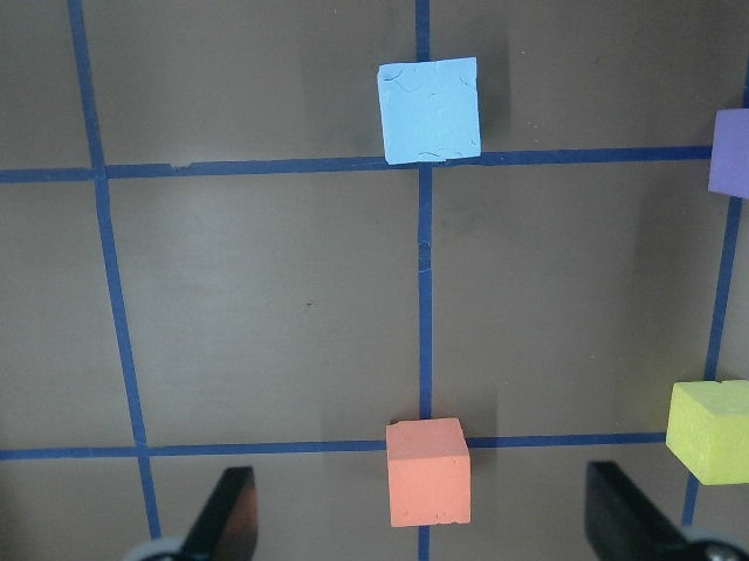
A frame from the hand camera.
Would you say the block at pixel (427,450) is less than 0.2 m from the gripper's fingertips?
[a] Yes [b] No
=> b
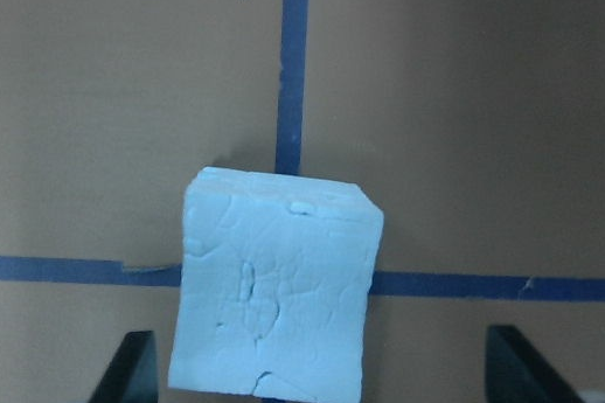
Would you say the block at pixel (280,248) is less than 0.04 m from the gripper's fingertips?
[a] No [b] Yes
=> b
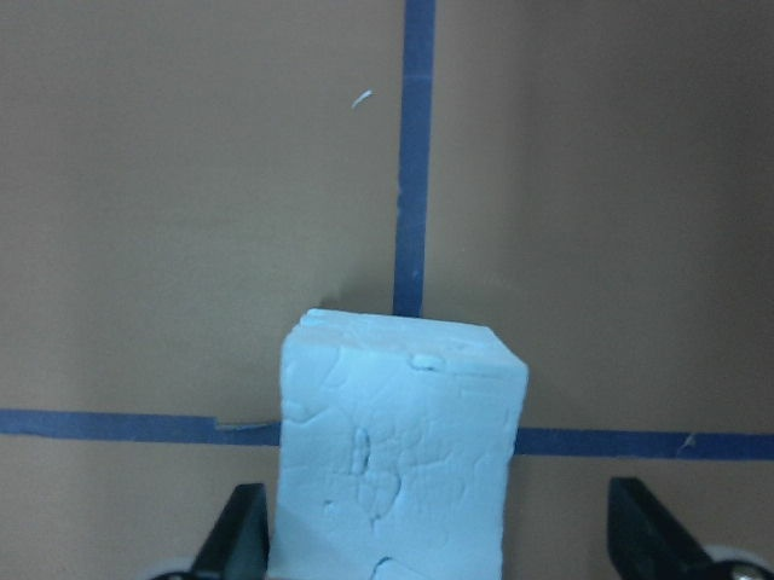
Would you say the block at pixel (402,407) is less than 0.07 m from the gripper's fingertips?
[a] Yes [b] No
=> a
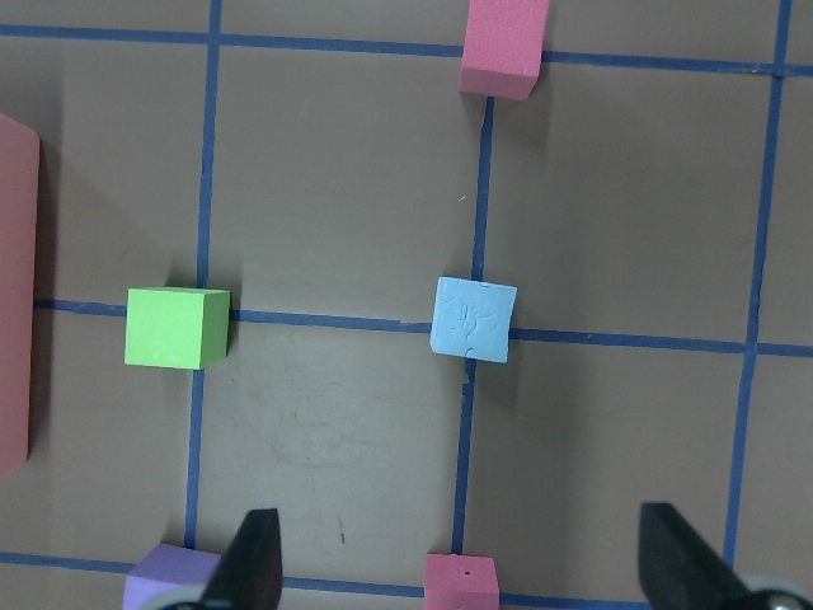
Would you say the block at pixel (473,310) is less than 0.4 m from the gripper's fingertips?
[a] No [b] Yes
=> b
